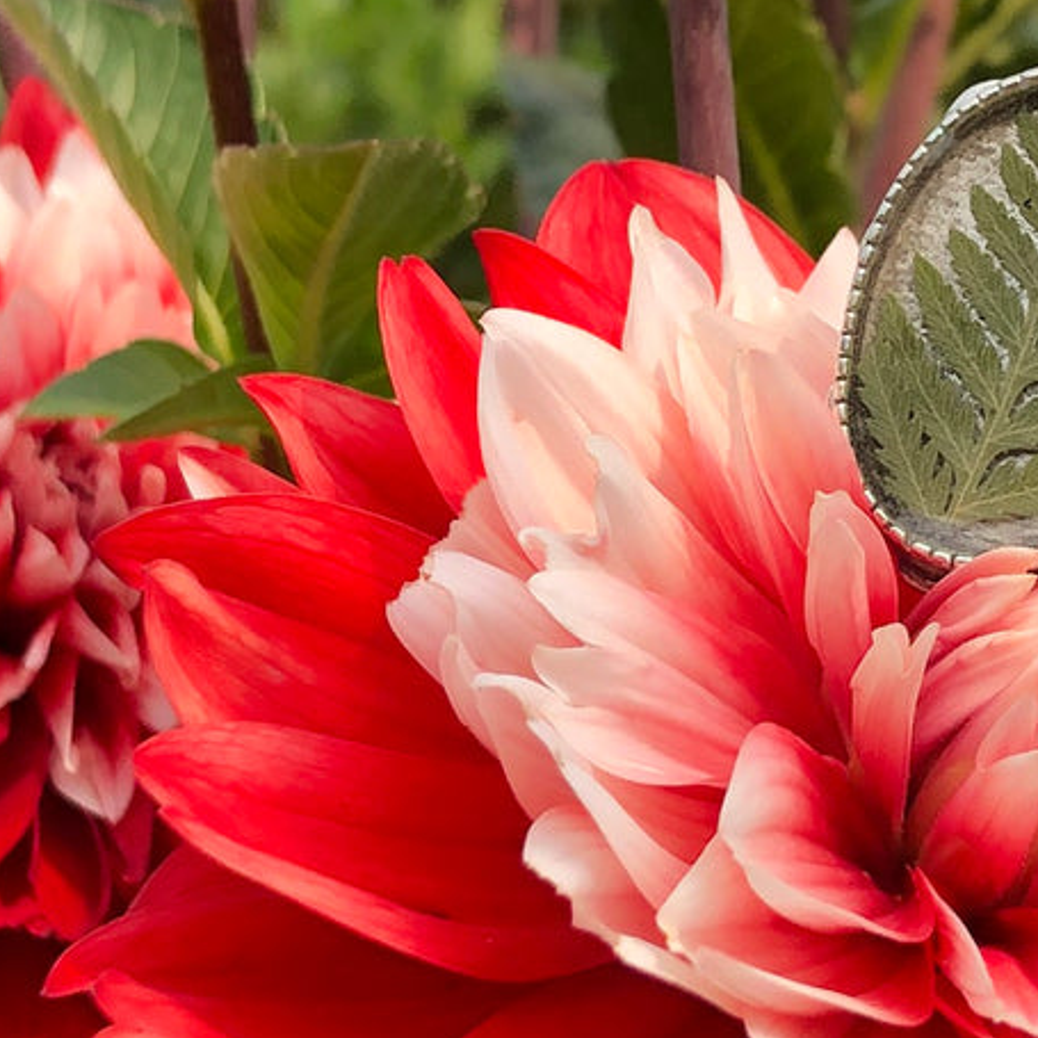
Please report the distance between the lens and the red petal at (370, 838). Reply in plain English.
I'd estimate 24.1 cm.

